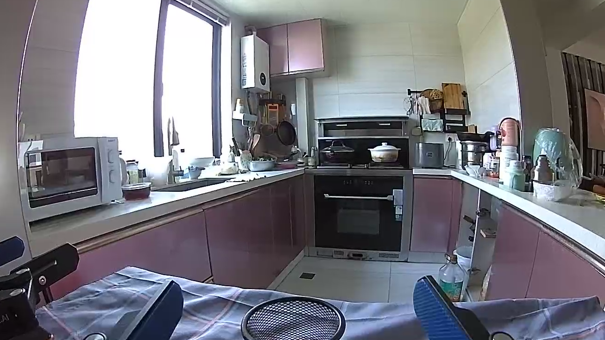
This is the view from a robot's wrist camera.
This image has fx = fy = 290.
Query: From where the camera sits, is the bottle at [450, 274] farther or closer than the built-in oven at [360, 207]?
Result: closer
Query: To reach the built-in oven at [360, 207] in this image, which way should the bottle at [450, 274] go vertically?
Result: up
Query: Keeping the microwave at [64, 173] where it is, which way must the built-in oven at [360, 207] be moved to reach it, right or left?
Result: left
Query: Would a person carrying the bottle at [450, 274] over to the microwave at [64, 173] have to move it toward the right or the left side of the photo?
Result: left
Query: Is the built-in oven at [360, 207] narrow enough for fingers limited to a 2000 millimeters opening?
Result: Yes.
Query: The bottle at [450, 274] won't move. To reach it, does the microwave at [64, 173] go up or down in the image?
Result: down
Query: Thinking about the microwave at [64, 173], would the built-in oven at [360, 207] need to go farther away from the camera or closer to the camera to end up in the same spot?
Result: closer
